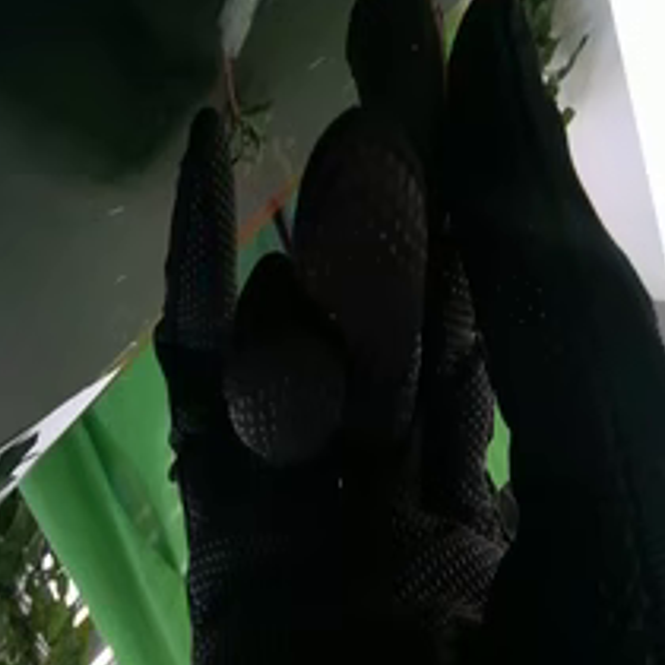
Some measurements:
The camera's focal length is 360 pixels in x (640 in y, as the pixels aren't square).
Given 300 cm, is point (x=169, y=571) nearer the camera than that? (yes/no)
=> Yes
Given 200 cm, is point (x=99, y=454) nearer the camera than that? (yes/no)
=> Yes
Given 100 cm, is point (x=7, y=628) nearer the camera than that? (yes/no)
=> No
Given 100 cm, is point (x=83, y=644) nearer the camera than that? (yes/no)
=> No
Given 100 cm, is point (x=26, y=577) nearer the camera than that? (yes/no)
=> No
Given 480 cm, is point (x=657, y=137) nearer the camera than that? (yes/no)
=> Yes
